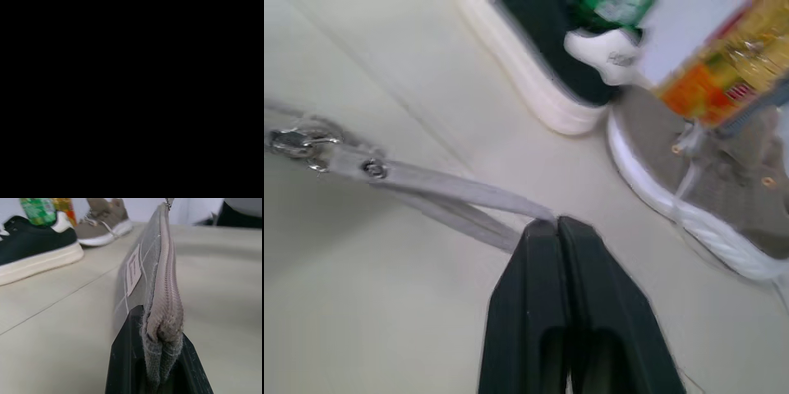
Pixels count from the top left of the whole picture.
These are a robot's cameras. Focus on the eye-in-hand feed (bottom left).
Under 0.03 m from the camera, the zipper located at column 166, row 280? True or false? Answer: false
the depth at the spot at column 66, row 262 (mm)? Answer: roughly 370 mm
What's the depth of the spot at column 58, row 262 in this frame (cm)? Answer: roughly 35.8 cm
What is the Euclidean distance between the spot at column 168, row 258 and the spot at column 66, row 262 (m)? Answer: roughly 0.332 m
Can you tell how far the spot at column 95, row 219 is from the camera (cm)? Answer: roughly 46.5 cm
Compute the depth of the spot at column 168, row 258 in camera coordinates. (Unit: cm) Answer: roughly 8.9 cm
